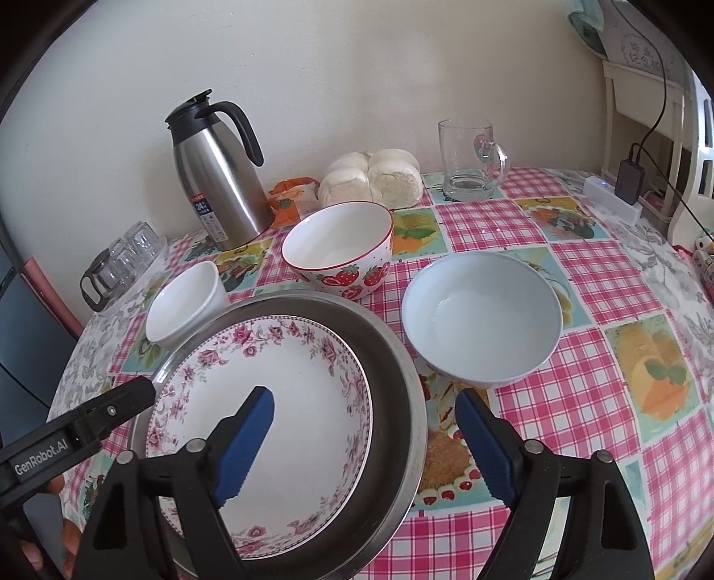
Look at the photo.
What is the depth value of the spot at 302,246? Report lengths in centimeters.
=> 28.8 centimeters
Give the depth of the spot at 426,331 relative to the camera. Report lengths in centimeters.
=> 19.3 centimeters
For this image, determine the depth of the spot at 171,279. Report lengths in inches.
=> 16.8 inches
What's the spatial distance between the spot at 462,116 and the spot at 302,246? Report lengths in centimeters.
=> 40.9 centimeters
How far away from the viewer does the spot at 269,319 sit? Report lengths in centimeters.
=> 21.2 centimeters
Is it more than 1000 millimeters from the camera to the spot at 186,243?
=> No
